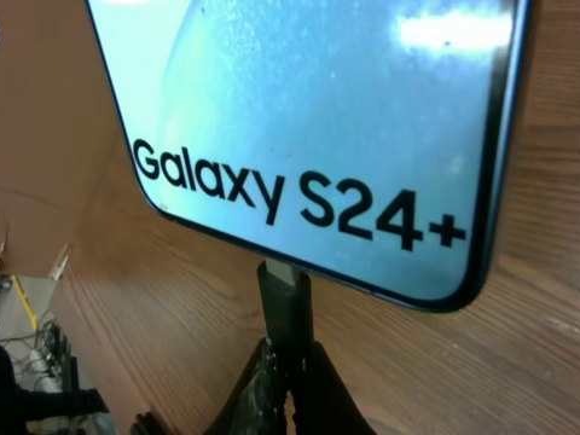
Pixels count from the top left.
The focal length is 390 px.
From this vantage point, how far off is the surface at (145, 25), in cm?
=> The surface at (145, 25) sits about 6.4 centimeters away.
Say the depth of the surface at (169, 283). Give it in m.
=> Roughly 0.563 meters.
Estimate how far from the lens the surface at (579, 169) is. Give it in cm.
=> Approximately 28.8 centimeters.
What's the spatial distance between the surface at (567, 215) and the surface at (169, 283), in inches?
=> About 18.9 inches, straight-line.
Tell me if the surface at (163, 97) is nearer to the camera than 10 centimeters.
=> yes
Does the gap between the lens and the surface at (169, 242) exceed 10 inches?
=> yes
